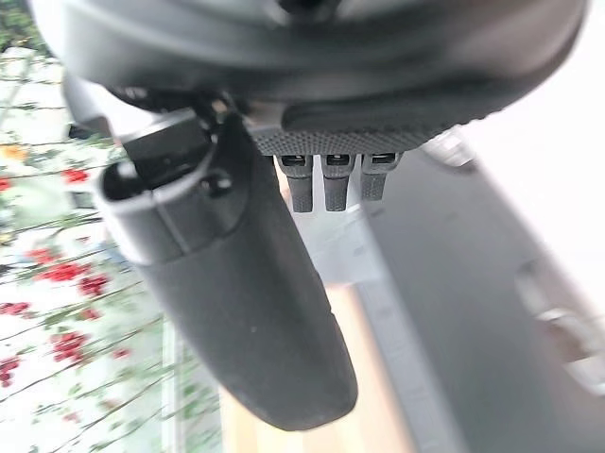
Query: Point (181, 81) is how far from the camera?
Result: 4.8 cm
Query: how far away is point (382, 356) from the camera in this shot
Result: 35.8 cm
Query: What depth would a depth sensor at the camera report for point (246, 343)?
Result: 7.1 cm
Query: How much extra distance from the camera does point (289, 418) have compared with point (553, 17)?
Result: 4.5 cm
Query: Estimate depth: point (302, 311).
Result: 7.6 cm
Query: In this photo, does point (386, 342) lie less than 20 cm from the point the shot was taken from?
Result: Nope
